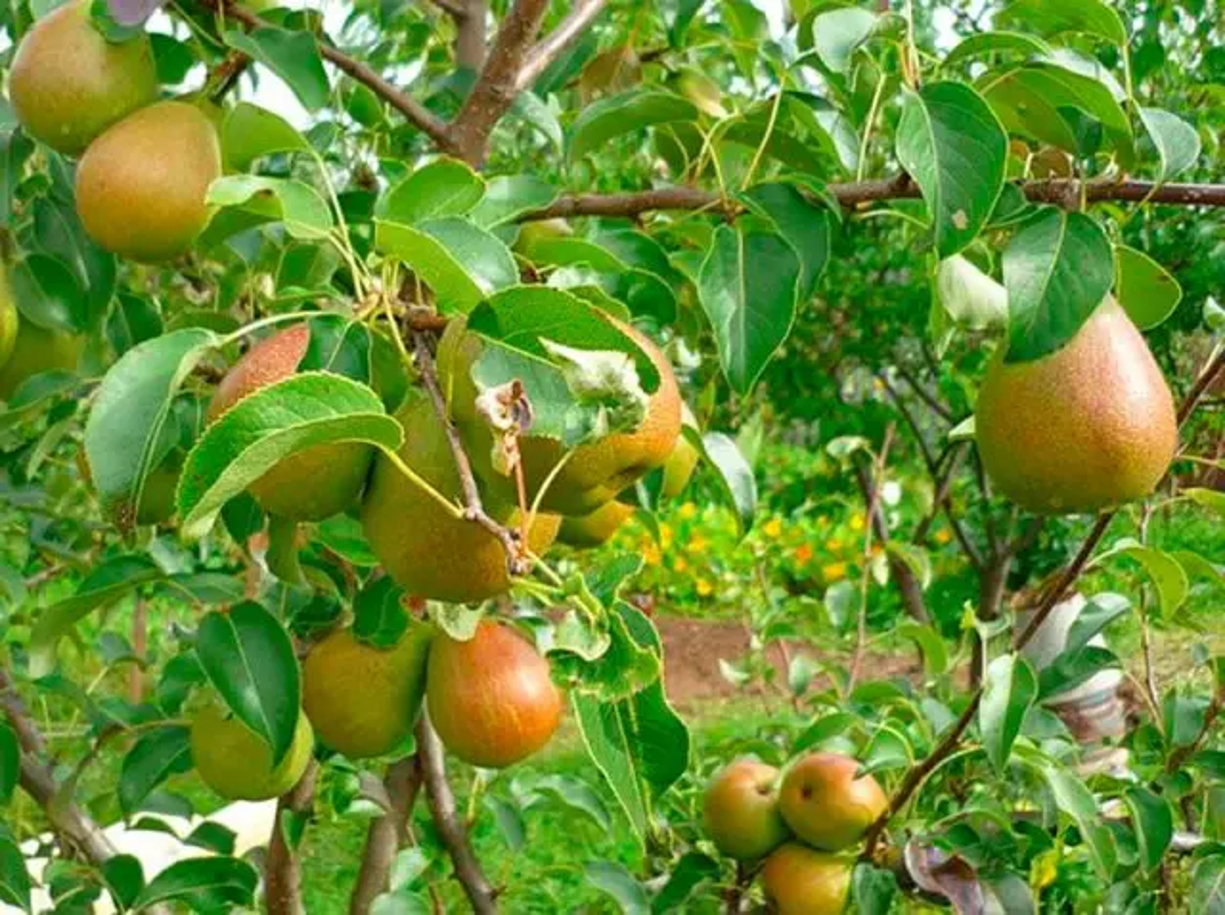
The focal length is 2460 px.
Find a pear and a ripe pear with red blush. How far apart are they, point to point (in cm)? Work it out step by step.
Pear: pixel (1078, 420), depth ≈ 89.3 cm
Ripe pear with red blush: pixel (490, 697), depth ≈ 100.4 cm
Offset in the image plane ≈ 24.6 cm
Depth offset = 100.4 − 89.3 = 11.1 cm
Distance = √(offset in the image plane² + depth offset²) = √(24.6² + 11.1²) = 27.0 cm
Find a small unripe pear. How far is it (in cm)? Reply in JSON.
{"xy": [150, 182], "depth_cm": 96.3}
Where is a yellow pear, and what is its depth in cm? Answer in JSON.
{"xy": [546, 452], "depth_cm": 77.4}
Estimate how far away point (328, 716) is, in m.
1.04
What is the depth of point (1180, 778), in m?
1.20
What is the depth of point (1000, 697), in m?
1.03
